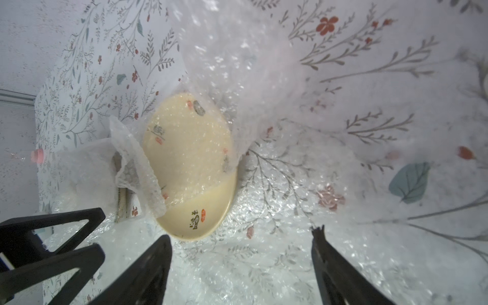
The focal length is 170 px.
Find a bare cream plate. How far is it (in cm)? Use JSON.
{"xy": [187, 145], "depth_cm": 20.8}
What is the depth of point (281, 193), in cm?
15.2
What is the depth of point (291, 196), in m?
0.147
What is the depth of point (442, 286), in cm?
10.2
